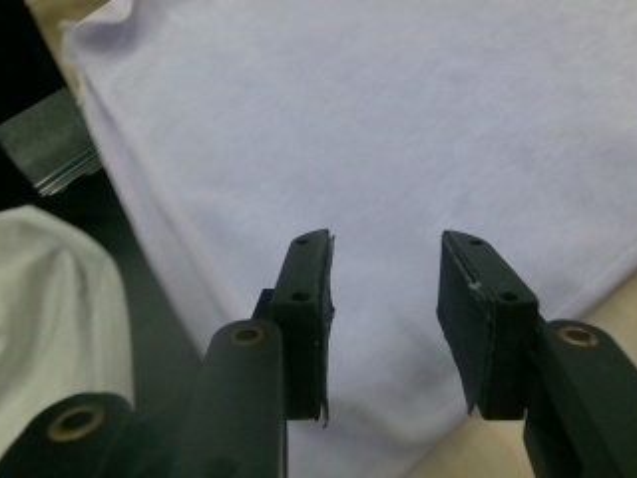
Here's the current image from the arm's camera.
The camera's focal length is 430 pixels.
Query: Is it the spot at pixel (600, 355) or the spot at pixel (506, 82) that's closer to the camera? Reply in plain English.
Result: Of the spot at pixel (600, 355) and the spot at pixel (506, 82), the shallower in depth is the spot at pixel (600, 355).
Query: Is it the spot at pixel (30, 249) or the spot at pixel (48, 42) that's closer to the camera? Reply in plain English.
Result: Of the spot at pixel (30, 249) and the spot at pixel (48, 42), the shallower in depth is the spot at pixel (30, 249).
Query: Is it the spot at pixel (112, 251) or the spot at pixel (54, 96) that's closer to the camera? Reply in plain English.
Result: Of the spot at pixel (112, 251) and the spot at pixel (54, 96), the shallower in depth is the spot at pixel (112, 251).
Query: depth of the spot at pixel (434, 28)
Reply in plain English.
Result: By my estimate, the spot at pixel (434, 28) is 0.235 m from the camera.
